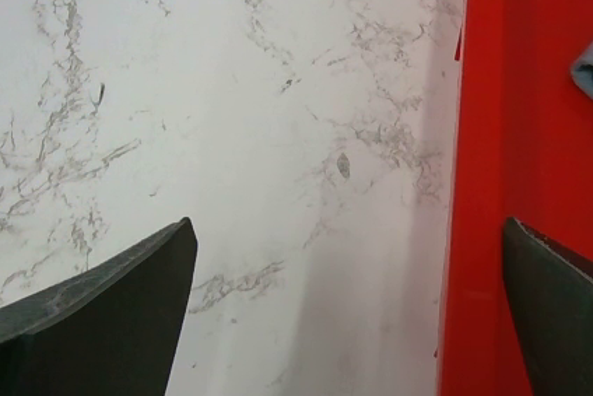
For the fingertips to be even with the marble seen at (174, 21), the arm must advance 0.170 m.
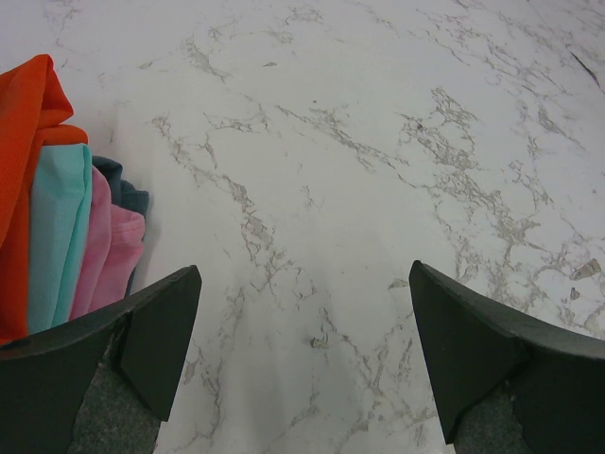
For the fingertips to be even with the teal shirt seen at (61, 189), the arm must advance 0.044 m.
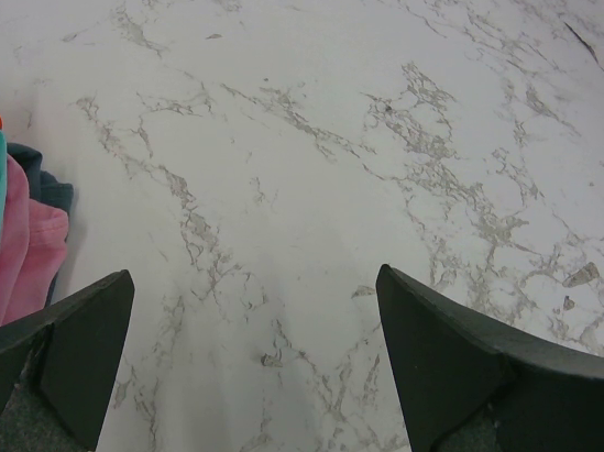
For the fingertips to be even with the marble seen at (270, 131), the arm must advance 0.150 m.
